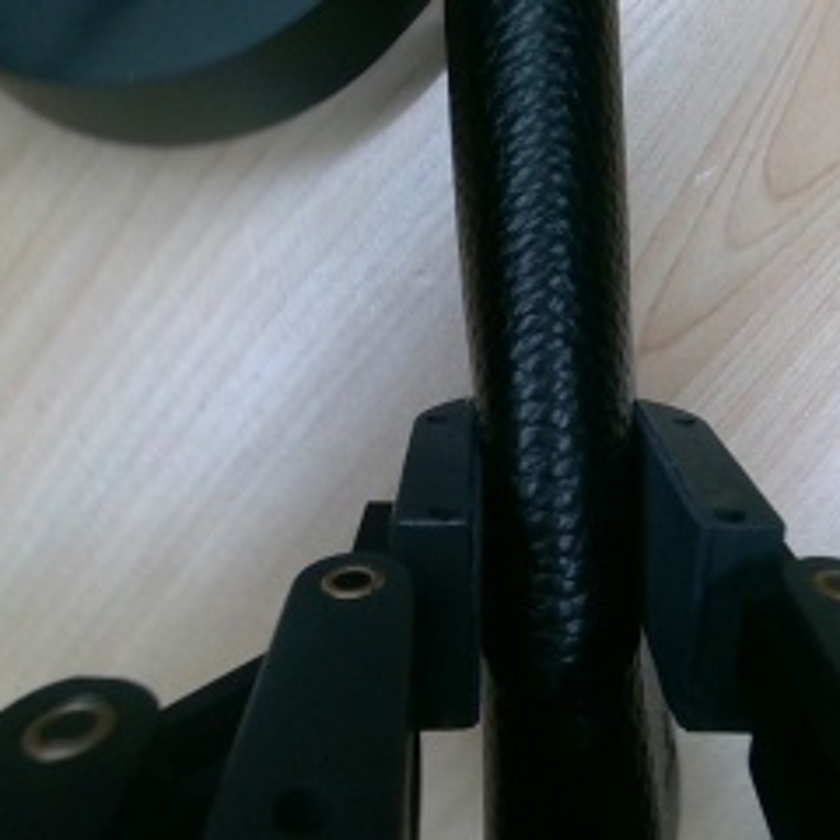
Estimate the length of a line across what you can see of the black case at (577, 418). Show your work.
Physical span ~ 2.0 cm
Edges: (476, 424), (634, 416)
Apparent span = sqrt((634 - 476)**2 + (424 - 416)**2) = 158 px
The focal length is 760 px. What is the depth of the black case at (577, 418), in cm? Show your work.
Distance from the camera = focal length * physical span / apparent span = 760 * 2.0 / 158 = 9.6 cm
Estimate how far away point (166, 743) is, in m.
0.060
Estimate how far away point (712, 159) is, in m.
0.175
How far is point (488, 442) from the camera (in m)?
0.097
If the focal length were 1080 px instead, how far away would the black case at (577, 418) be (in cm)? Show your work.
Distance from the camera = focal length * physical span / apparent span = 1080 * 2.0 / 158 = 13.7 cm
